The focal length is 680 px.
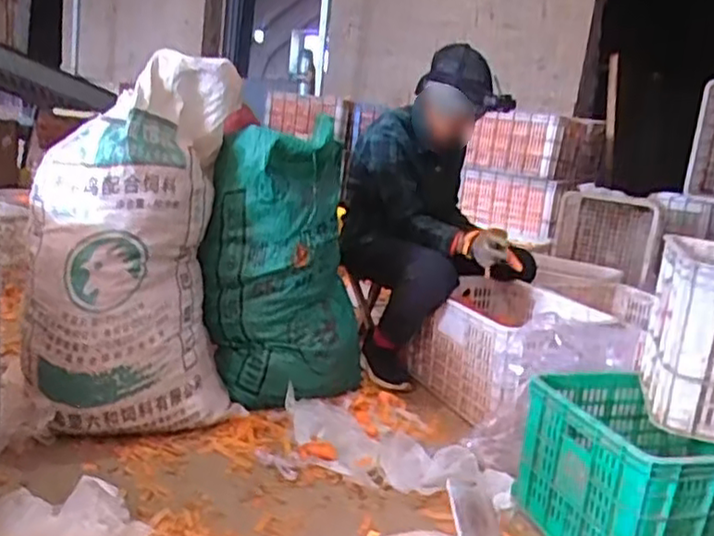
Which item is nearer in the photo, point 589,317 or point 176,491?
point 176,491

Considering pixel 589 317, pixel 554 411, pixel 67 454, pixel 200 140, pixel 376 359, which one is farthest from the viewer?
pixel 376 359

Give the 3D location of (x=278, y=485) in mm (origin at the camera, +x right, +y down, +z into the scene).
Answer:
(-148, 413, 1290)

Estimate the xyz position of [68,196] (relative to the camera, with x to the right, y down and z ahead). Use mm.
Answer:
(-567, -141, 1340)

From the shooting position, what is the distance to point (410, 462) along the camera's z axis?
1402 mm

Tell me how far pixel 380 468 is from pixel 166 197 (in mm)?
697

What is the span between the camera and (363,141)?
1.975m

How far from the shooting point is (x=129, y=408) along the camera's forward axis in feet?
4.464

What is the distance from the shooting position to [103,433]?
138.8cm

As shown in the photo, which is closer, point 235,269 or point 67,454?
point 67,454

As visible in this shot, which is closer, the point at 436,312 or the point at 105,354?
the point at 105,354

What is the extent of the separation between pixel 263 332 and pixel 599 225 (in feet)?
5.694

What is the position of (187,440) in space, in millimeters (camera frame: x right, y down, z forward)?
(-356, 362, 1428)

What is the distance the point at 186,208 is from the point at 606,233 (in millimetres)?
1937

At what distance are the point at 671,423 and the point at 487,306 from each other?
0.957 metres

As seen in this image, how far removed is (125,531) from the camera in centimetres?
103.8

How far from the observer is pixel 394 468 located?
54.14 inches

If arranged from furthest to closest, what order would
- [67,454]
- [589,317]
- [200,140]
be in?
1. [589,317]
2. [200,140]
3. [67,454]

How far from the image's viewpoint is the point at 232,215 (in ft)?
5.020

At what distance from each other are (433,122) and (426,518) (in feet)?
3.920

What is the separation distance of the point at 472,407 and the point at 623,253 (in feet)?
4.692

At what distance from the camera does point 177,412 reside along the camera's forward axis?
1.424m

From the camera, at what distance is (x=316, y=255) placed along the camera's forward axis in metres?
1.588
